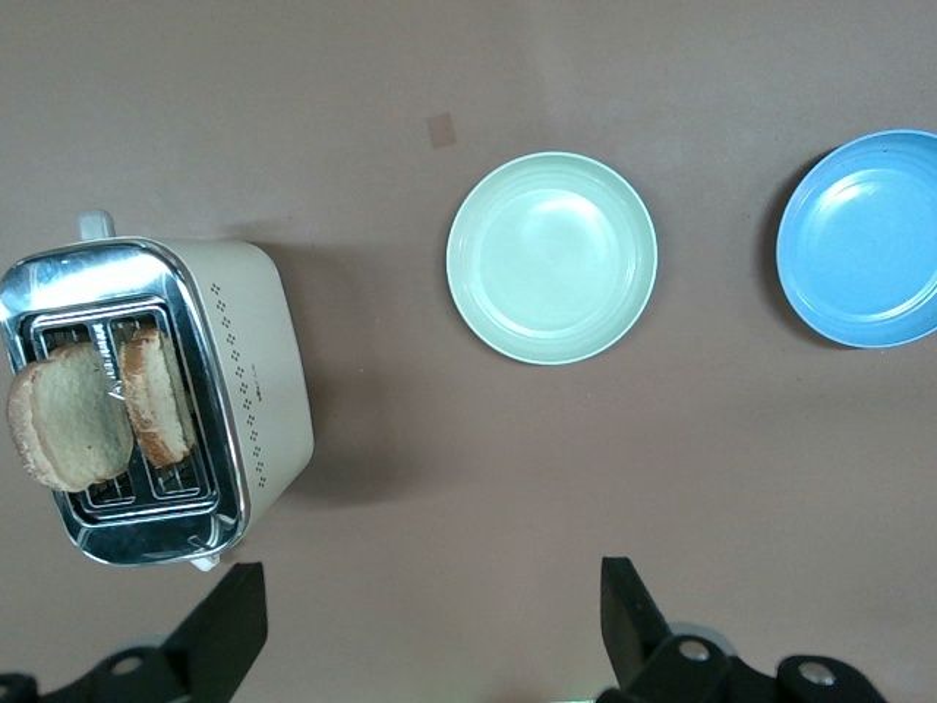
Operator: Can you tell how far the plate at pixel x=551, y=255 is from the camera? Tell me briefly.
Robot: Looks like 55 cm.
Operator: Looking at the picture, what's the actual width of the plate at pixel x=551, y=255? Tell me briefly.
Robot: About 20 cm, judging by the image.
Operator: Camera distance of the toaster? Tell me briefly.
Robot: 40 cm.
